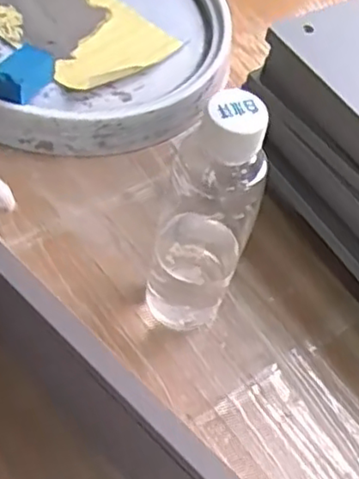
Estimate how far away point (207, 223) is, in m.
0.36
